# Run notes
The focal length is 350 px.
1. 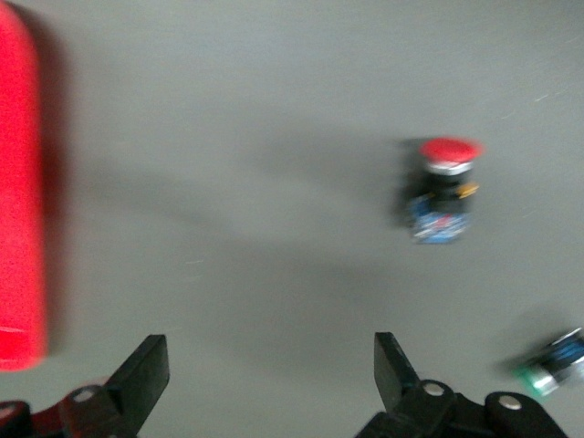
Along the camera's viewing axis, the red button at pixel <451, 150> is 25.9 cm out.
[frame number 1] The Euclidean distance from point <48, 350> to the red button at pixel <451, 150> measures 43.4 cm.
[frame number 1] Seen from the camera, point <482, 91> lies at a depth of 25.9 cm.
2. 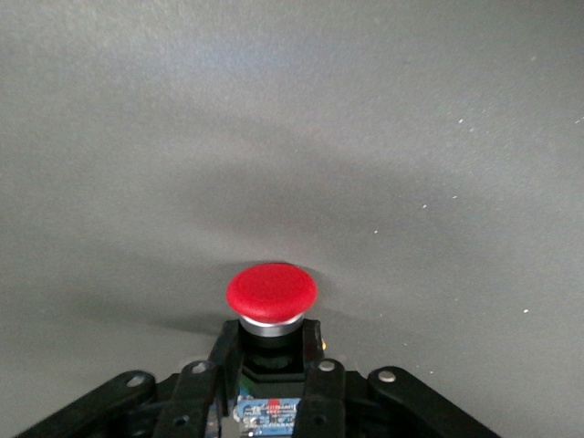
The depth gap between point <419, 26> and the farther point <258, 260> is 2.9 cm.
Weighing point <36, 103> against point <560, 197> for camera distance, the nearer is point <36, 103>.
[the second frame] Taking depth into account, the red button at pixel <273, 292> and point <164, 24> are 11.5 cm apart.
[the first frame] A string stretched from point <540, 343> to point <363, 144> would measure 29.0 cm.
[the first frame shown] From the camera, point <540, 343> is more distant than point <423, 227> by 8.3 cm.
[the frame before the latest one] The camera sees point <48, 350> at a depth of 37.0 cm.
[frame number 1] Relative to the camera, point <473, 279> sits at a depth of 33.1 cm.
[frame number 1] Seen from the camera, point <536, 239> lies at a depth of 31.3 cm.
